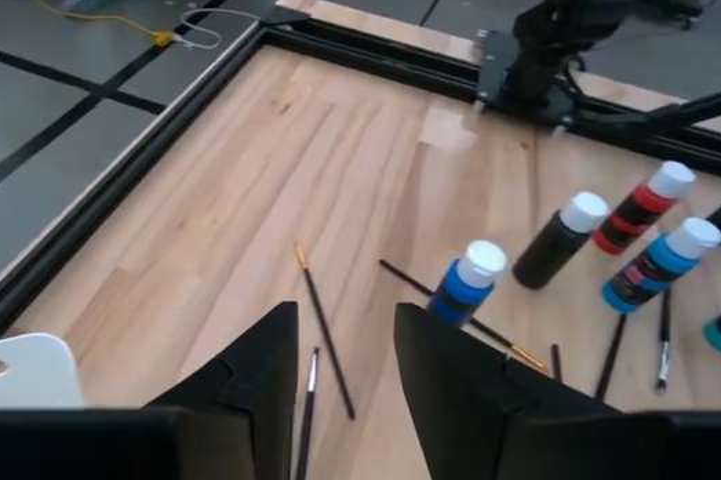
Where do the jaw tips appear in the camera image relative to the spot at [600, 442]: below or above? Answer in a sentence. In the camera image, the jaw tips are above the spot at [600, 442].
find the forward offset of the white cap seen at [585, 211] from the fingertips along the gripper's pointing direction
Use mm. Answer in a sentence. Only counting the approach direction, the white cap seen at [585, 211] is forward of the fingertip plane by 238 millimetres.
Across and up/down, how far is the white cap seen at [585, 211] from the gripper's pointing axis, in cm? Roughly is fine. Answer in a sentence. Move the gripper 20 centimetres to the right and 4 centimetres down.
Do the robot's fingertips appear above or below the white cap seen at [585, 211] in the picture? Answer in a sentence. In the picture, the robot's fingertips are below the white cap seen at [585, 211].
